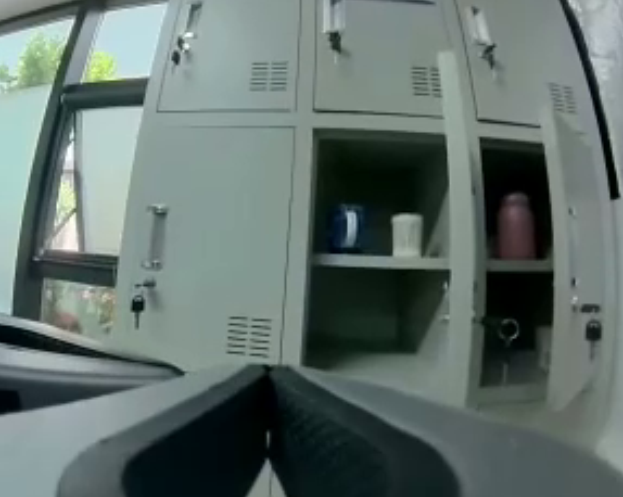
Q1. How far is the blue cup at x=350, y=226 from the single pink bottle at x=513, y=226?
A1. From the blue cup at x=350, y=226 to the single pink bottle at x=513, y=226 it is 33.8 cm.

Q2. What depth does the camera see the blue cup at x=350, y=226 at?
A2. The depth of the blue cup at x=350, y=226 is 56.8 cm.

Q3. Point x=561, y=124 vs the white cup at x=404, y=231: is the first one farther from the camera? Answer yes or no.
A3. No.

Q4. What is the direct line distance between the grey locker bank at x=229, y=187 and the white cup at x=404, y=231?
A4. In the real scene, the grey locker bank at x=229, y=187 and the white cup at x=404, y=231 are separated by 32.0 cm, point to point.

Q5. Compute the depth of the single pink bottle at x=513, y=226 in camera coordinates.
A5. Looking through the camera, the single pink bottle at x=513, y=226 is about 61.4 cm away.

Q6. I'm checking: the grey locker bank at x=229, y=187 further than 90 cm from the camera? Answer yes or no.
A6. No.

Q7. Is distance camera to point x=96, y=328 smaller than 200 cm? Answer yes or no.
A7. Yes.

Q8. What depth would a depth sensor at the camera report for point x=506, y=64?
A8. The distance from the camera to point x=506, y=64 is 54.6 cm.

